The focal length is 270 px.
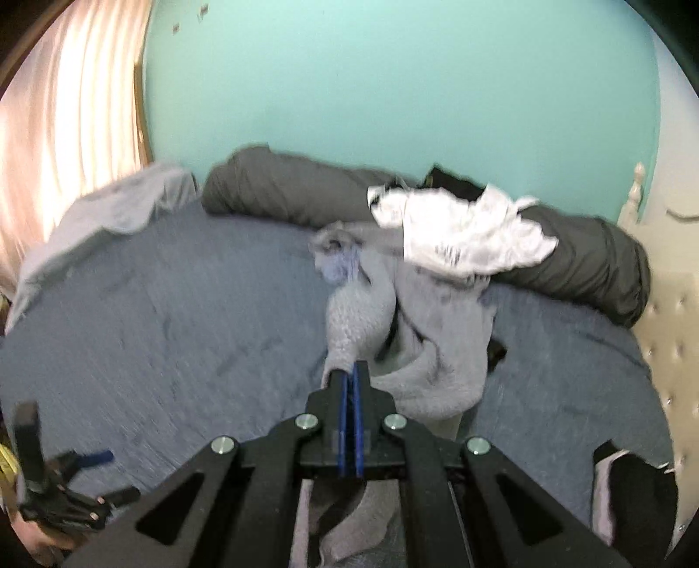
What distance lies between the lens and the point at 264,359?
492 millimetres

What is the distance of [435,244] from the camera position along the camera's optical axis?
671 mm

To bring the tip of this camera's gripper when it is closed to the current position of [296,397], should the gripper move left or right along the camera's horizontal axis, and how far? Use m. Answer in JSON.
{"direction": "left", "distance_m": 0.091}

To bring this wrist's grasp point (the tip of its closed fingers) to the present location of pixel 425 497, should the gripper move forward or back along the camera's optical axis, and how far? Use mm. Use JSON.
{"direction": "back", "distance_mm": 80}

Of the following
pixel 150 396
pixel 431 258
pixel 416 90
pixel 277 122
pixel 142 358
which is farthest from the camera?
pixel 277 122

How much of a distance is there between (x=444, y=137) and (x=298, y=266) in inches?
28.84

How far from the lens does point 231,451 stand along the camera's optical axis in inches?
2.47

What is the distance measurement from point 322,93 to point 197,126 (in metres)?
0.809

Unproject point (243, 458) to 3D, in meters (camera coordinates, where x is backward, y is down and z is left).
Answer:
(-0.065, 0.046, 0.031)

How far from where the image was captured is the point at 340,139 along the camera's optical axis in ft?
3.213

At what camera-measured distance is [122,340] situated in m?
0.465

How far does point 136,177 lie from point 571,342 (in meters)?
2.081

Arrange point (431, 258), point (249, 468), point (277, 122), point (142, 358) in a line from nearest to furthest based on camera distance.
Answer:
1. point (249, 468)
2. point (142, 358)
3. point (431, 258)
4. point (277, 122)

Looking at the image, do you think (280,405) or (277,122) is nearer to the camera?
(280,405)

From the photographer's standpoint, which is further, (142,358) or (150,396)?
(142,358)

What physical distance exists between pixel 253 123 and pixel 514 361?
1400mm

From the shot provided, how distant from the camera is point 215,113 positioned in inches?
41.26

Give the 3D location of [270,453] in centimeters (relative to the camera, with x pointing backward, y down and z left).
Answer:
(-6.5, 4.3, 2.2)

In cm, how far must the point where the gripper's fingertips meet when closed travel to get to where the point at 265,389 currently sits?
36.7

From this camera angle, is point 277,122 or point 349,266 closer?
point 349,266

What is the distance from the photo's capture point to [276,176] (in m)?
0.882

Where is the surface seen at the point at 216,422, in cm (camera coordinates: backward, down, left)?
(-37.8, 20.4, 22.2)

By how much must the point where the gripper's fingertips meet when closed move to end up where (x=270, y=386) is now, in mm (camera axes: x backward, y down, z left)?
(-318, 116, 141)

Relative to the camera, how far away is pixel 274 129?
103.2 centimetres

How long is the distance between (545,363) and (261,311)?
686mm

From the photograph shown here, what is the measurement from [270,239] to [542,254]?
2.840ft

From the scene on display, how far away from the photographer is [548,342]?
1.809 ft
